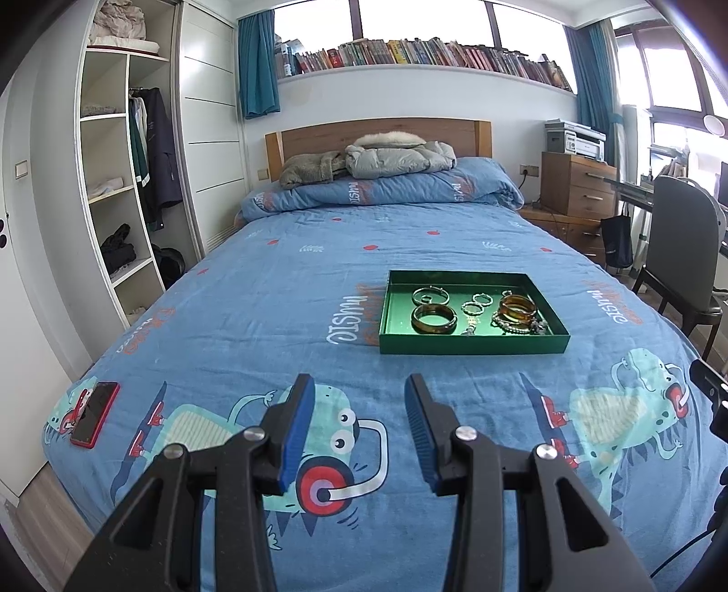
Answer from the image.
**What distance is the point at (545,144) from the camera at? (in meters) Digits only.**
1.51

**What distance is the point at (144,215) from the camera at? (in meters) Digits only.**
1.02

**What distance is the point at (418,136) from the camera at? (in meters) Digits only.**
1.59

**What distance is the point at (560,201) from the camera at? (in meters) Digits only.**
1.47

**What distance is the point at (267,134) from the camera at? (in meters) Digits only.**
1.65

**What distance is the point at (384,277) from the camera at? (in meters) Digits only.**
0.62

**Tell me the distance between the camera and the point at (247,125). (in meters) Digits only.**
1.65

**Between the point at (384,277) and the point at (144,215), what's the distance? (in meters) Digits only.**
1.25

